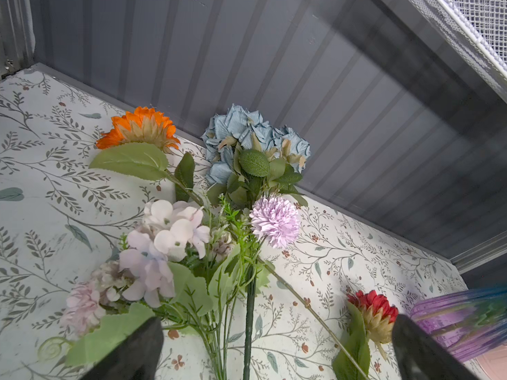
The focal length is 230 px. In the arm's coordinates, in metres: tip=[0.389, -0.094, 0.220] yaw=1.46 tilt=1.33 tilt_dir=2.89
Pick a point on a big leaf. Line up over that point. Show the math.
Big leaf: at (137, 159)
Where the gripper would land: below the image
Offset right in the image ≈ -0.121 m
Offset up in the image ≈ 0.220 m
Image right, in the arm's axes = (cos(yaw), sin(yaw)) = (cos(1.46), sin(1.46)) = (0.111, 0.994)
Image up, in the arm's axes = (-sin(yaw), cos(yaw)) = (-0.994, 0.111)
Move = offset right × image right + offset up × image up = -0.121 × (0.111, 0.994) + 0.220 × (-0.994, 0.111) = (-0.232, -0.096) m
Goal = tip + move = (0.389, -0.094) + (-0.232, -0.096) = (0.157, -0.190) m
Length of the move = √((-0.232)² + (-0.096)²) = 0.251 m
Lined up before moving (within 0.02 m)? 0.251 ≥ 0.02, so no
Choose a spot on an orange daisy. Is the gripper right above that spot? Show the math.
Orange daisy: at (146, 126)
Where the gripper would land: below the image
Offset right in the image ≈ -0.129 m
Offset up in the image ≈ 0.265 m
Image right, in the arm's axes = (cos(yaw), sin(yaw)) = (cos(1.46), sin(1.46)) = (0.111, 0.994)
Image up, in the arm's axes = (-sin(yaw), cos(yaw)) = (-0.994, 0.111)
Move = offset right × image right + offset up × image up = -0.129 × (0.111, 0.994) + 0.265 × (-0.994, 0.111) = (-0.278, -0.099) m
Goal = tip + move = (0.389, -0.094) + (-0.278, -0.099) = (0.111, -0.193) m
Length of the move = √((-0.278)² + (-0.099)²) = 0.295 m
Lined up (within 0.02 m)? 0.295 ≥ 0.02, so no
